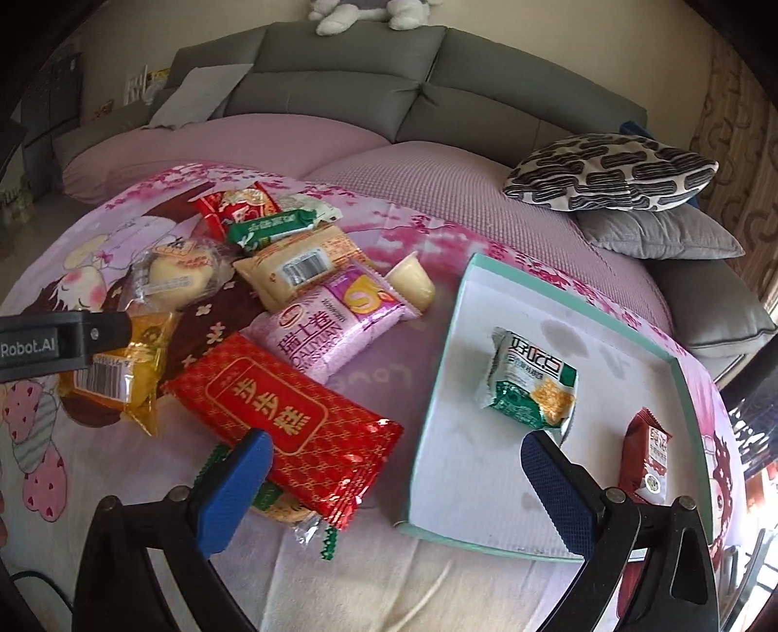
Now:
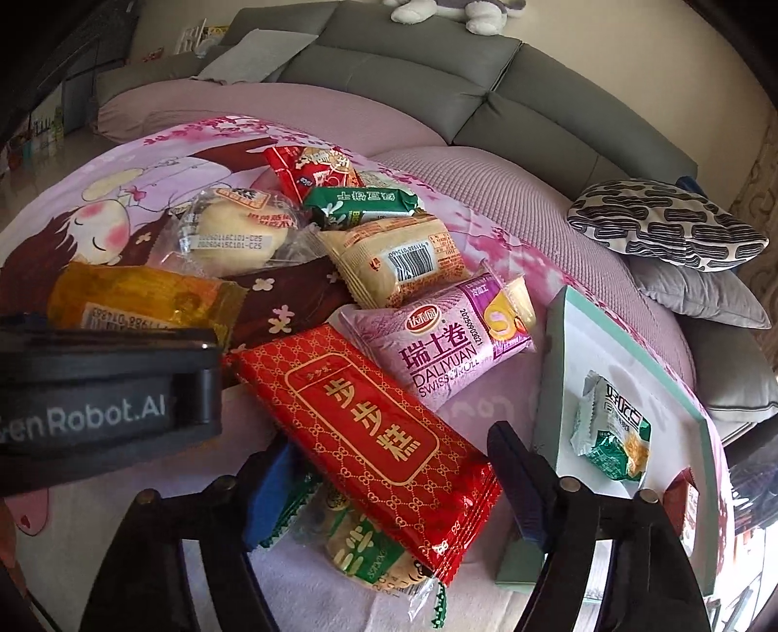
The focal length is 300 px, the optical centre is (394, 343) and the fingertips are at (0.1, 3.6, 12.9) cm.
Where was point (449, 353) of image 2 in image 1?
[316, 334]
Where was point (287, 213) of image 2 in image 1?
[205, 254]
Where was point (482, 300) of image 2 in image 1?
[341, 287]
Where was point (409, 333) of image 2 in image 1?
[282, 329]
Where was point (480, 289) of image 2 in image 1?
[339, 280]
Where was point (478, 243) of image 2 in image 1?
[392, 234]
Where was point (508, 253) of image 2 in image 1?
[426, 236]
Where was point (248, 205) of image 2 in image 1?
[178, 255]
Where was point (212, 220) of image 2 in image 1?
[156, 271]
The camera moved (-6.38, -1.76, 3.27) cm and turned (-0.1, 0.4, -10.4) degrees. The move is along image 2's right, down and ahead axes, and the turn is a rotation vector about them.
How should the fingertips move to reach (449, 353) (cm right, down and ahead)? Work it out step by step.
In image 1: (316, 334)
Lens distortion: small
With the camera's turn undone = (316, 334) rotated by (0.1, -0.4, 10.4) degrees = (317, 319)
Parallax in x = 317 - 449 = -132 px
Pixels from centre = 317 - 394 = -77 px
Depth = (focal length * move right - pixels from centre * move ahead) / parallax = (300 * (-6.38) - (-77) * 3.27) / (-132) = (-1914 - (-251.79)) / (-132) = -1662.21 / (-132) = 12.6 cm
Right of the camera = (x - centre x) * depth / focal length = (449 - 394) * 12.6 / 300 = 2.3 cm
Down from the camera = (y - centre y) * depth / focal length = (353 - 343) * 12.6 / 300 = 0.4 cm
From the fingertips = (right, down, depth) - fingertips = (2.3, 0.4, 12.6) - (0.1, 3.6, 12.9) = (2.2, -3.2, -0.3) cm
If I closed now, would that point be between the fingertips? no
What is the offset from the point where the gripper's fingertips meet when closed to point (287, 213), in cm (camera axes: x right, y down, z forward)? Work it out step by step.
In image 1: (205, 254)
Lens distortion: too large to triangulate
Estimated depth ~ 14.0 cm
Right of the camera ~ -5.6 cm
Down from the camera ~ -6.9 cm
From the fingertips = (right, down, depth) - fingertips = (-5.6, -6.9, 14.0) - (0.1, 3.6, 12.9) = (-5.7, -10.5, 1.1) cm
If I closed now, would that point be between the fingertips? no
